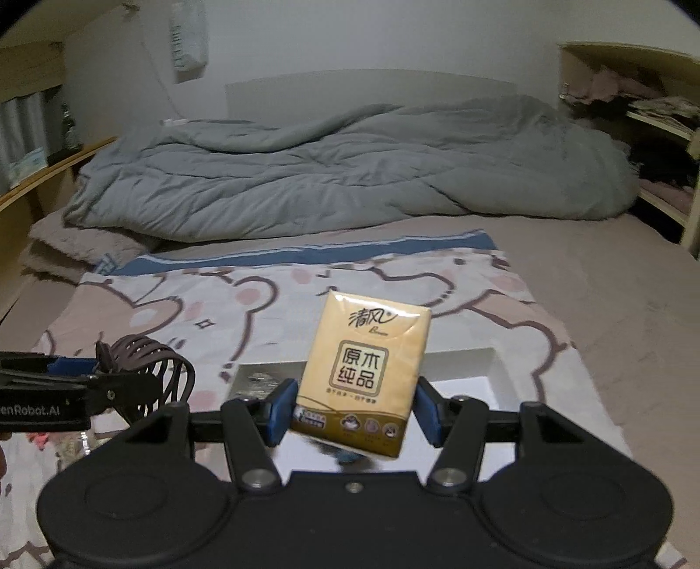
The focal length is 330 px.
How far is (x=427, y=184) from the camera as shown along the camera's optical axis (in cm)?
76.3

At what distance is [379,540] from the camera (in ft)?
0.135

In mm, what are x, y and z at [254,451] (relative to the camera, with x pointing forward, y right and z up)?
(65, -23, -33)

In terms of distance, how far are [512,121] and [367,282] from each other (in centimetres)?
85.7

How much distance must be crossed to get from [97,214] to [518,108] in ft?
4.438

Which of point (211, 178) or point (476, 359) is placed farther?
point (211, 178)

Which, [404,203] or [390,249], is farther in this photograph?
[404,203]

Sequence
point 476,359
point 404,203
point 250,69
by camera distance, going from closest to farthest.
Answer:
point 476,359 < point 404,203 < point 250,69

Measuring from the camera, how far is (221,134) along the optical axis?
3.019 feet

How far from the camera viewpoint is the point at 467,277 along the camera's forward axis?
550mm

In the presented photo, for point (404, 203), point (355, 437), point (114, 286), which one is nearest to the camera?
point (355, 437)

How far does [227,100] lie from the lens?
1004 millimetres

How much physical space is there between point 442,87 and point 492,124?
0.277 metres

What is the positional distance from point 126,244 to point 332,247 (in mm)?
563

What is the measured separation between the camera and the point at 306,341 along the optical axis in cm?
46.7

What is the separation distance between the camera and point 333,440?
0.120 meters

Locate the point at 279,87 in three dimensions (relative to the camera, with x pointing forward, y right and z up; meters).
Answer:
(0.994, -0.292, 0.808)

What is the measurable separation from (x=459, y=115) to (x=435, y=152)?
0.256 m

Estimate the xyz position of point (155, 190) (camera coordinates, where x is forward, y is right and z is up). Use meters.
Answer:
(0.694, -0.525, 0.297)

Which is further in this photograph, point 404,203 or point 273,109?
point 273,109

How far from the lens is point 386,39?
0.907 meters

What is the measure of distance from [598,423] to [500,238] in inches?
19.63

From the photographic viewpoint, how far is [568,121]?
910 millimetres
